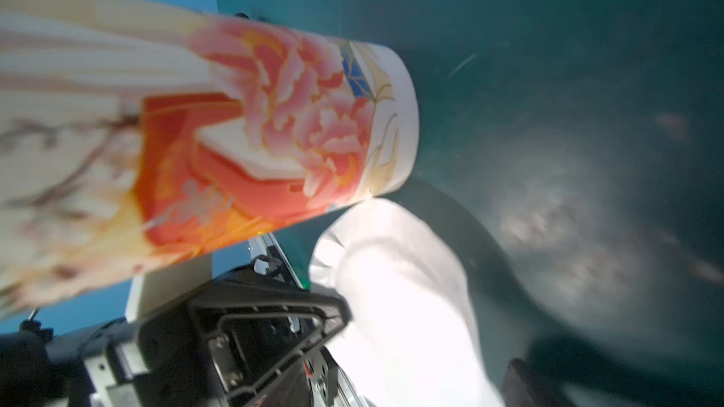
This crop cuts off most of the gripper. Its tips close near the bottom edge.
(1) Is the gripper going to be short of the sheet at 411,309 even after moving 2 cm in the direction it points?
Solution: yep
